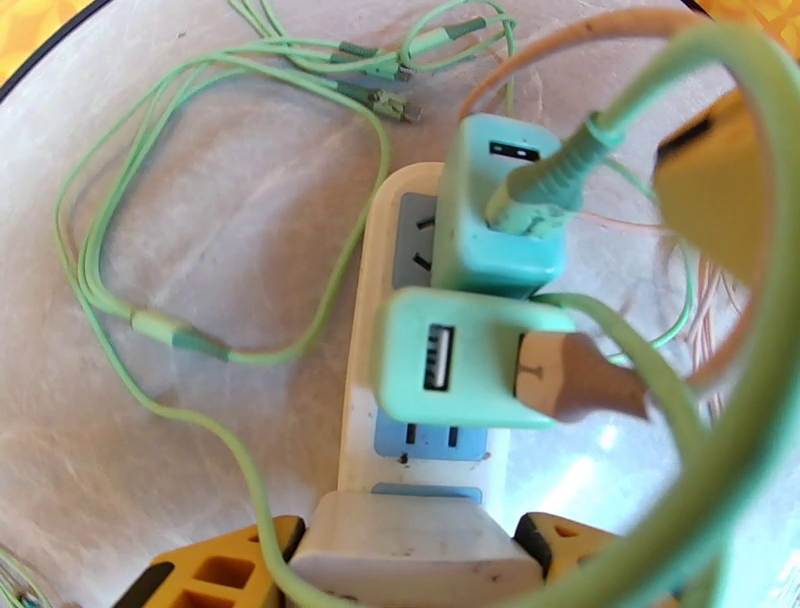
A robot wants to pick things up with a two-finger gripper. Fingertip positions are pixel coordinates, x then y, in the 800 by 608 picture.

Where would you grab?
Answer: [[159, 370], [186, 290]]

